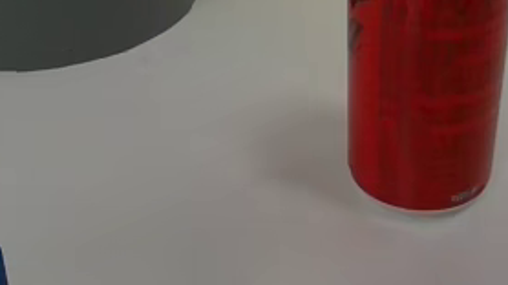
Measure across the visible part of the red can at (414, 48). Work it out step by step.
True span ~ 4.8 cm
Edges: (349, 48), (505, 48)
Span in the image = 505 - 349 = 156 px
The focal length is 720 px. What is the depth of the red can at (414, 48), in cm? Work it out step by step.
Depth = focal length * true span / span in the image = 720 * 4.8 / 156 = 22.2 cm
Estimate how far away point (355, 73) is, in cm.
23.7
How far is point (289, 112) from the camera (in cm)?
30.7
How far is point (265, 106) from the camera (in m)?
0.312
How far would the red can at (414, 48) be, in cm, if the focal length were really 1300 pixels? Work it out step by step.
Depth = focal length * true span / span in the image = 1300 * 4.8 / 156 = 40.0 cm
